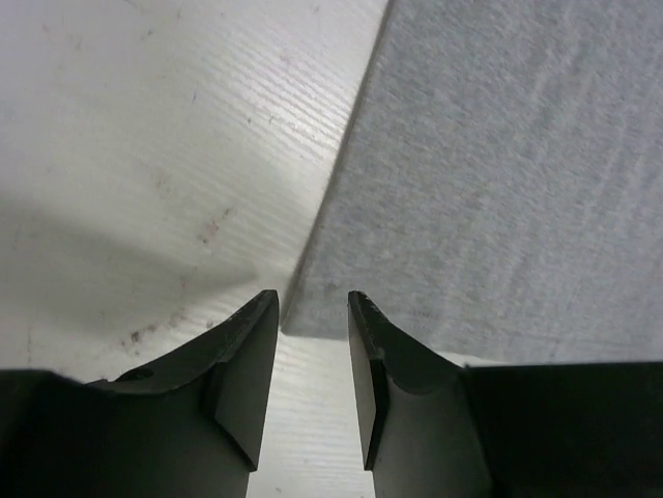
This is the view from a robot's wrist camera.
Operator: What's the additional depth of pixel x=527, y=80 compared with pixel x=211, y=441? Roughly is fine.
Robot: Depth difference is 12 centimetres.
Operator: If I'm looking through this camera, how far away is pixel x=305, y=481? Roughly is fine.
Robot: It's 21 centimetres away.
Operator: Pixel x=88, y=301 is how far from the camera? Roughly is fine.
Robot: Its depth is about 14 centimetres.
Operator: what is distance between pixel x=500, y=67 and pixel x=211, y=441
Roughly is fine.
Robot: It's about 19 centimetres.
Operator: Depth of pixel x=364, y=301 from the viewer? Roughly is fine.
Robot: It's roughly 13 centimetres from the lens.
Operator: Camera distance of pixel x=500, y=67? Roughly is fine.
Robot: Looks like 18 centimetres.
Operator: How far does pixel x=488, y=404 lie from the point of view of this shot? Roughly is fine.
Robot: Pixel x=488, y=404 sits about 3 centimetres away.
